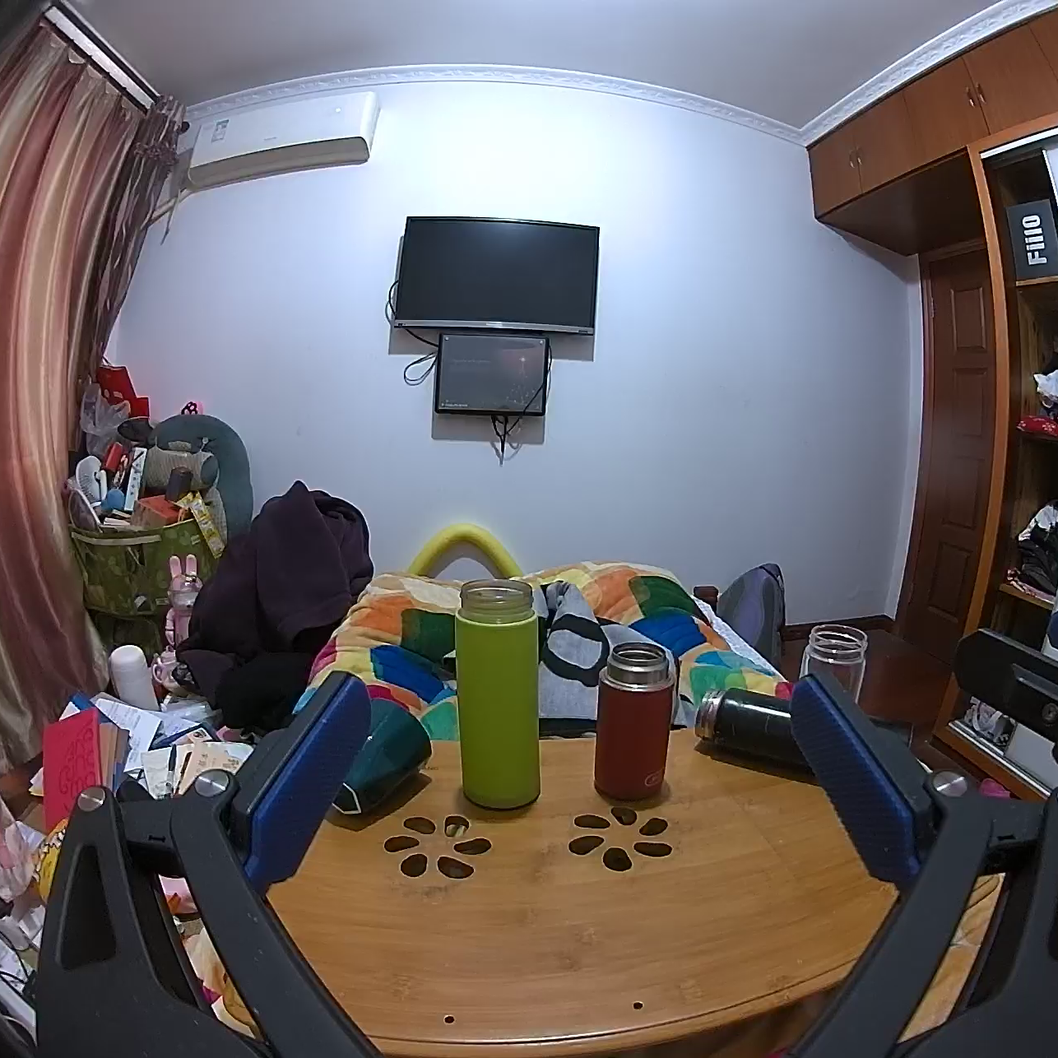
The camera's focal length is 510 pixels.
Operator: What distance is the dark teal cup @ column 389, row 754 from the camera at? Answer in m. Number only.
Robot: 0.347
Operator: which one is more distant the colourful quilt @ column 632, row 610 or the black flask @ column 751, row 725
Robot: colourful quilt
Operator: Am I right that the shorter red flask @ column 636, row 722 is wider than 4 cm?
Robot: Yes
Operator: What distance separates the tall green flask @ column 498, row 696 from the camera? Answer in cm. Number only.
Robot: 35.0
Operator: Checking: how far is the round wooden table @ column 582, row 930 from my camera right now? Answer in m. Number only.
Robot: 0.236
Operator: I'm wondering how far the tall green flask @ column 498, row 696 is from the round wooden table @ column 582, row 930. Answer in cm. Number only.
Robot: 17.8
